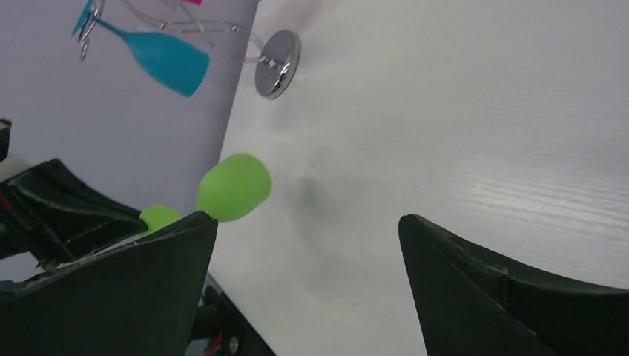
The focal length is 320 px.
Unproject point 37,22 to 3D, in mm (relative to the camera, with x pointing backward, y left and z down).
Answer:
(-644, 558, -313)

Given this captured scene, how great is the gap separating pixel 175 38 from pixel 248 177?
0.256m

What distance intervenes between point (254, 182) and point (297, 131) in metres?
0.189

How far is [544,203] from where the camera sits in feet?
0.850

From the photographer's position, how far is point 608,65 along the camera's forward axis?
0.794 feet

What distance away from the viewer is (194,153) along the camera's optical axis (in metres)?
0.862

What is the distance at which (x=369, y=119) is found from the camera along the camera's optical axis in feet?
1.436

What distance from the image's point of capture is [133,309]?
0.078 meters

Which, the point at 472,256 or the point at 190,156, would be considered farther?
the point at 190,156

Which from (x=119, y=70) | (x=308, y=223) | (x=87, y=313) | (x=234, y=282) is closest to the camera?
(x=87, y=313)

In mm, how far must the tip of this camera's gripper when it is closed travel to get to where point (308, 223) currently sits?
357

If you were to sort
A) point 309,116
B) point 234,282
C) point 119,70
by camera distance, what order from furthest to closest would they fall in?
point 119,70, point 234,282, point 309,116

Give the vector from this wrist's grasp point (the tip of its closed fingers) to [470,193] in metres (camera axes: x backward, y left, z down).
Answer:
(-0.159, -0.156, -0.002)

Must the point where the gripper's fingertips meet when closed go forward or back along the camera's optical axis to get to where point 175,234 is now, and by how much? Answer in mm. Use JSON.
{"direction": "back", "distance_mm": 46}

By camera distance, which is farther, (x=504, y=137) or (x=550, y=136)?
(x=504, y=137)

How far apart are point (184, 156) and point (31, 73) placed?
0.347 metres

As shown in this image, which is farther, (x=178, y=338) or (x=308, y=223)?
(x=308, y=223)

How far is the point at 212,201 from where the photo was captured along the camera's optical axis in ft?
1.297

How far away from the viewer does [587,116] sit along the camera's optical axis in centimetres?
24.6

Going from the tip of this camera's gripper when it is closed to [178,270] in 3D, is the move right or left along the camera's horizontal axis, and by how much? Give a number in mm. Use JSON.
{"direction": "left", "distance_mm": 41}

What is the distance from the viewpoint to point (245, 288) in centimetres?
62.2

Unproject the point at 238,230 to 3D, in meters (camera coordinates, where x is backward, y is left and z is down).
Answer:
(-0.690, 0.159, 0.116)

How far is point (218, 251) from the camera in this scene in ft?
2.477

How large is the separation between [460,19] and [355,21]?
0.188 m

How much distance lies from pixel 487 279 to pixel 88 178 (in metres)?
0.867

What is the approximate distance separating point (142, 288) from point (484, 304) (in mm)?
85

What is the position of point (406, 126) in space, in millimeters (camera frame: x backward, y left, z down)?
(-383, -114, -60)
